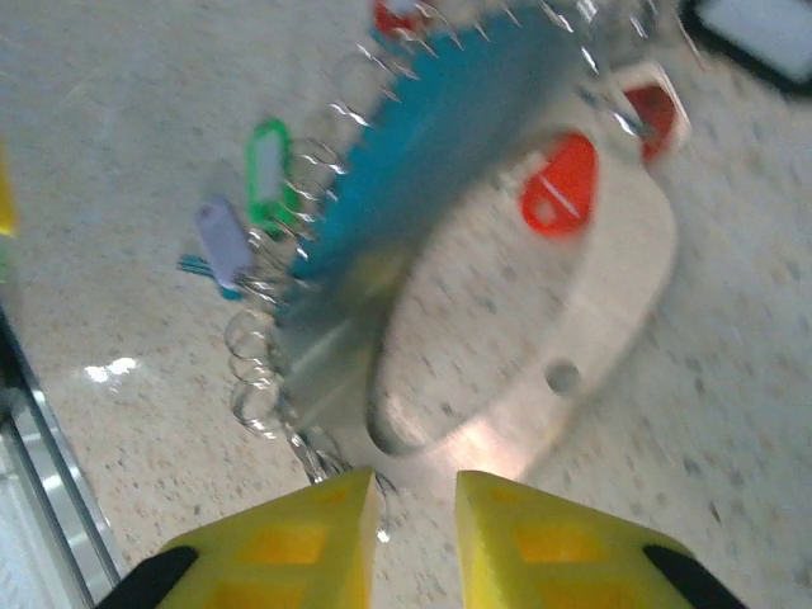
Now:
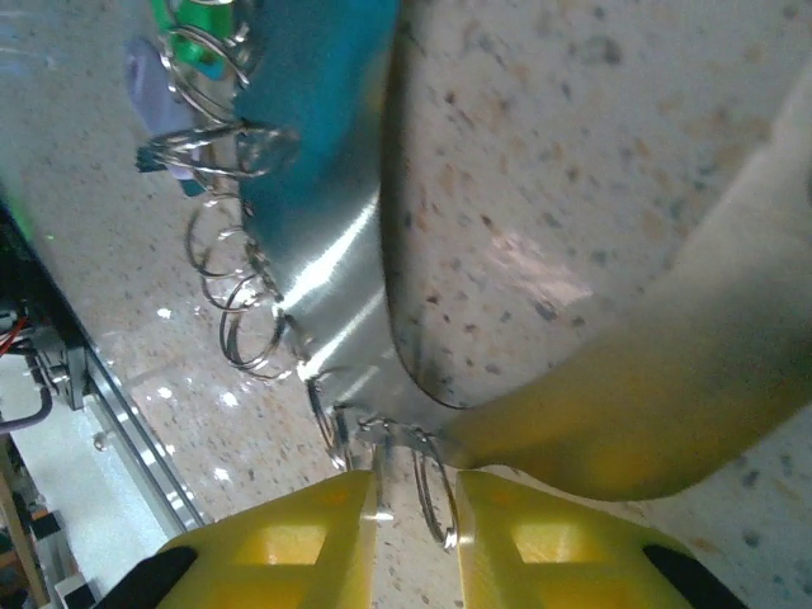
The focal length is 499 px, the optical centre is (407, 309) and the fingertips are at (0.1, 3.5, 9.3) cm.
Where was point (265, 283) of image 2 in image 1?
[274, 371]
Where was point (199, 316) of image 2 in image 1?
[195, 381]
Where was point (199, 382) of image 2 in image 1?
[170, 431]
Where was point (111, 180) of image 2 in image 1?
[140, 266]
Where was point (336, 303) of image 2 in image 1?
[328, 374]
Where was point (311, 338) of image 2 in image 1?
[299, 406]
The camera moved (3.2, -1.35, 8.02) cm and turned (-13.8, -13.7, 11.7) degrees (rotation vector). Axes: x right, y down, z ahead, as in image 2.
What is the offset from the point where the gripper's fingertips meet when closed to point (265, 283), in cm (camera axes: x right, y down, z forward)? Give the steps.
In image 1: (274, 371)
Lens distortion: small
With the camera's turn undone = (274, 371) rotated by (13.8, 13.7, -11.7) degrees = (399, 263)
Parallax in x = 399 - 265 = 134 px
Pixels from centre = 399 - 407 = -8 px
Depth = (focal length * move right - pixels from centre * move ahead) / parallax = (499 * 3.2 - (-8) * 8.02) / 134 = (1596.8 - (-64.16)) / 134 = 1660.96 / 134 = 12.4 cm
Right of the camera = (x - centre x) * depth / focal length = (265 - 407) * 12.4 / 499 = -3.5 cm
Down from the camera = (y - centre y) * depth / focal length = (283 - 309) * 12.4 / 499 = -0.6 cm
From the fingertips = (right, down, depth) - fingertips = (-3.5, -0.6, 12.4) - (0.1, 3.5, 9.3) = (-3.6, -4.1, 3.1) cm
If I closed now, would that point be between the fingertips? no
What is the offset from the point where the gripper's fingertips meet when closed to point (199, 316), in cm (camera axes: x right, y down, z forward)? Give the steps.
In image 1: (195, 381)
Lens distortion: small
With the camera's turn undone = (195, 381) rotated by (13.8, 13.7, -11.7) degrees = (332, 286)
Parallax in x = 332 - 199 = 133 px
Pixels from centre = 332 - 407 = -75 px
Depth = (focal length * move right - pixels from centre * move ahead) / parallax = (499 * 3.2 - (-75) * 8.02) / 133 = (1596.8 - (-601.5)) / 133 = 2198.3 / 133 = 16.5 cm
Right of the camera = (x - centre x) * depth / focal length = (199 - 407) * 16.5 / 499 = -6.9 cm
Down from the camera = (y - centre y) * depth / focal length = (316 - 309) * 16.5 / 499 = 0.2 cm
From the fingertips = (right, down, depth) - fingertips = (-6.9, 0.2, 16.5) - (0.1, 3.5, 9.3) = (-7.0, -3.3, 7.2) cm
If I closed now, would that point be between the fingertips? no
